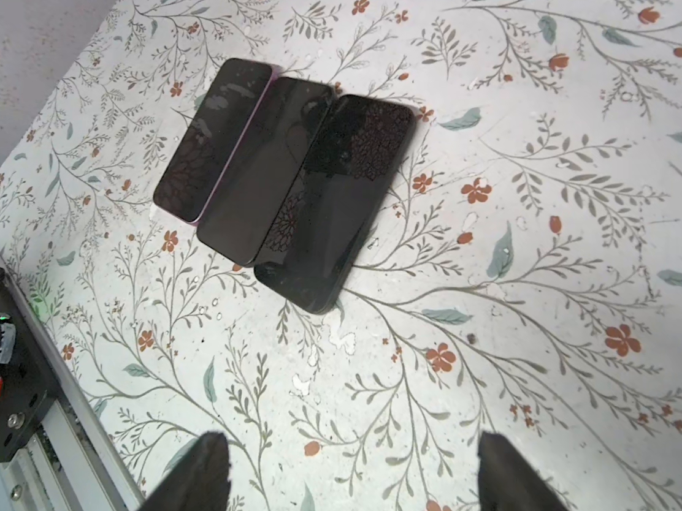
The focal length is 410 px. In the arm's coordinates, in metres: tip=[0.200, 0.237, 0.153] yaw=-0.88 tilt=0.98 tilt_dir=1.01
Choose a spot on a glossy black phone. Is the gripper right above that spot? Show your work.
Glossy black phone: at (334, 198)
Where the gripper would land: (469, 440)
Gap right in the image ≈ -0.070 m
Gap up in the image ≈ 0.142 m
Image right, in the arm's axes = (cos(yaw), sin(yaw)) = (cos(-0.88), sin(-0.88)) = (0.637, -0.771)
Image up, in the arm's axes = (-sin(yaw), cos(yaw)) = (0.771, 0.637)
Move = gap right · image right + gap up · image up = -0.070 · (0.637, -0.771) + 0.142 · (0.771, 0.637) = (0.065, 0.144) m
New position = tip + move = (0.200, 0.237) + (0.065, 0.144) = (0.265, 0.381) m
Distance to move = √(0.065² + 0.144²) = 0.158 m
Lined up (within 0.02 m)? 0.158 ≥ 0.02, so no
